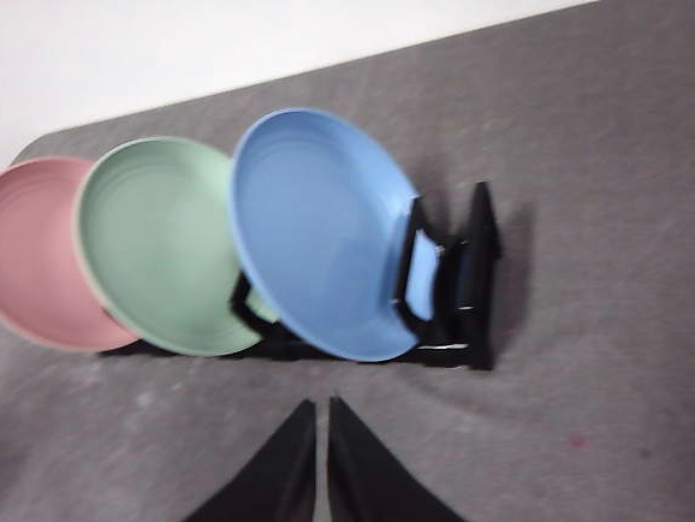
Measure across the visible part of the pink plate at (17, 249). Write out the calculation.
Real size ≈ 17.7 cm
Edge pixels: (15, 165), (61, 347)
Apparent size = √((61 − 15)² + (347 − 165)²) = 188 px
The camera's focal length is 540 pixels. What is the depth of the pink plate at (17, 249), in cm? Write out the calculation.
Depth = focal length × real size ÷ apparent size = 540 × 17.7 ÷ 188 = 50.8 cm
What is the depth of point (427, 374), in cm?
41.3
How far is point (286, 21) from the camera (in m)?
0.740
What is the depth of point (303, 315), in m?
0.368
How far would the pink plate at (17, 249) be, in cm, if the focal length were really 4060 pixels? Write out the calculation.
Depth = focal length × real size ÷ apparent size = 4060 × 17.7 ÷ 188 = 382.2 cm
